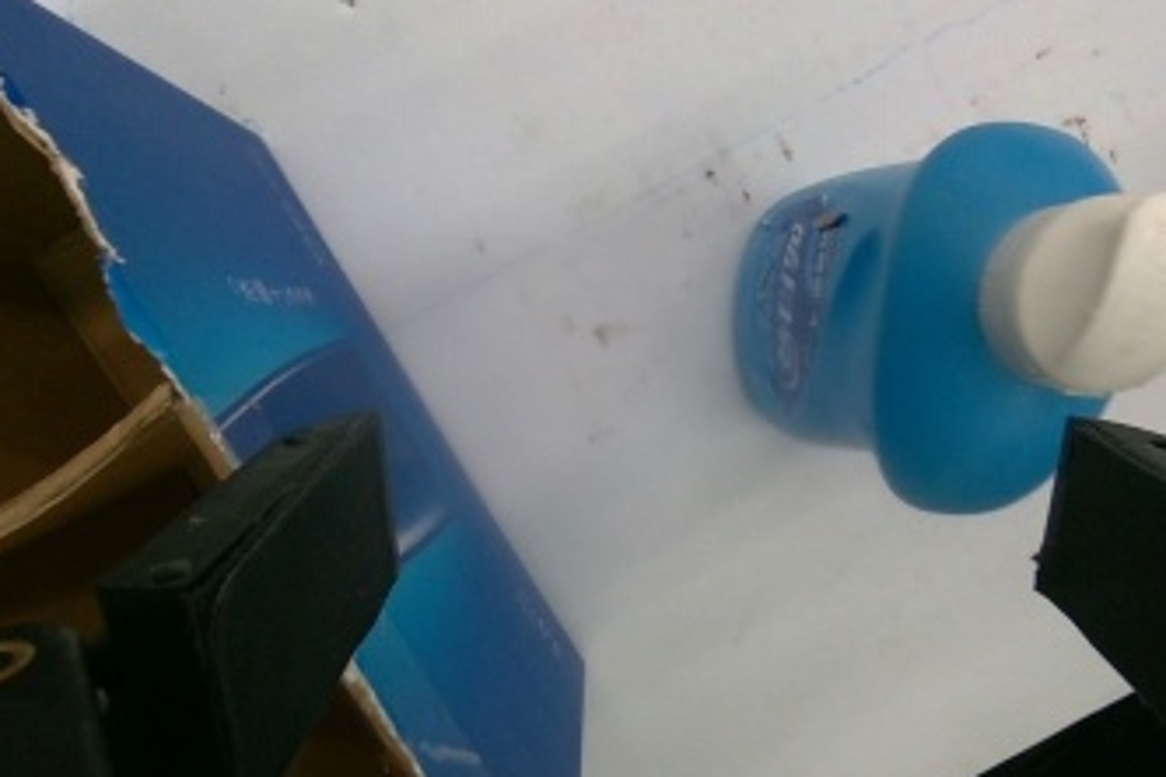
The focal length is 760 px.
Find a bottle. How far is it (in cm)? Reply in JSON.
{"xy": [968, 299], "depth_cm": 13.9}
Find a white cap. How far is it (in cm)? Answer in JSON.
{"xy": [1097, 267], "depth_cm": 11.6}
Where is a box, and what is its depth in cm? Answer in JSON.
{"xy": [138, 330], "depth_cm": 13.5}
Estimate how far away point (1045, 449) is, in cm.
15.1
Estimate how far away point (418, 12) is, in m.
0.285
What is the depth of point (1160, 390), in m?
0.327
